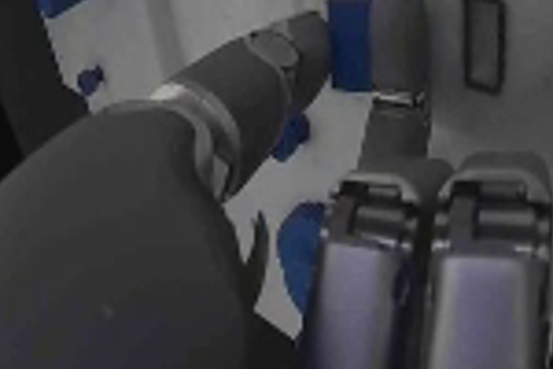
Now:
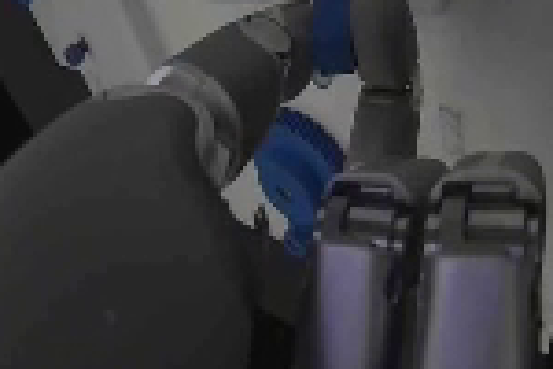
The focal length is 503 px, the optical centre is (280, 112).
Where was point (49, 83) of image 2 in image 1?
[53, 105]
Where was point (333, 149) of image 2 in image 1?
hidden
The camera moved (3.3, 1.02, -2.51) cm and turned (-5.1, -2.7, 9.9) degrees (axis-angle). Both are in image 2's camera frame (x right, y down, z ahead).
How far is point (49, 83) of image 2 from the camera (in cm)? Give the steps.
Same point in image 1: (53, 105)
Lens distortion: too large to triangulate
Estimated depth ≈ 50.6 cm
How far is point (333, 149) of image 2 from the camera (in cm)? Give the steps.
Same point in image 1: hidden, so can't triangulate
Estimated depth ≈ 23.1 cm
